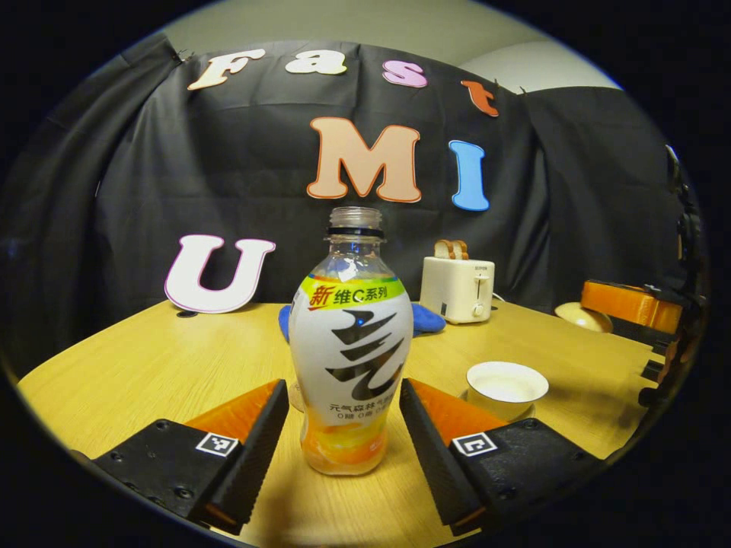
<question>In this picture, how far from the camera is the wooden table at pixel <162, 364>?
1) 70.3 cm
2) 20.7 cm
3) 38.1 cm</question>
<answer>2</answer>
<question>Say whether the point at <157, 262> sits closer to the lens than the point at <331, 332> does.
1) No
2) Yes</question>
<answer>1</answer>
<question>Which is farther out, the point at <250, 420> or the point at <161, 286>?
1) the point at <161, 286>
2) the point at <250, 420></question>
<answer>1</answer>
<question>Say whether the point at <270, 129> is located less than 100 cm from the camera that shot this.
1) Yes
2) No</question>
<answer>1</answer>
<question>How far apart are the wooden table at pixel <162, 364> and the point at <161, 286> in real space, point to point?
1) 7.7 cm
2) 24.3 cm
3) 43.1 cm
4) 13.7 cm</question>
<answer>3</answer>
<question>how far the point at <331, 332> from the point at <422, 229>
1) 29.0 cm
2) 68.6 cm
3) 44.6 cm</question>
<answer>2</answer>
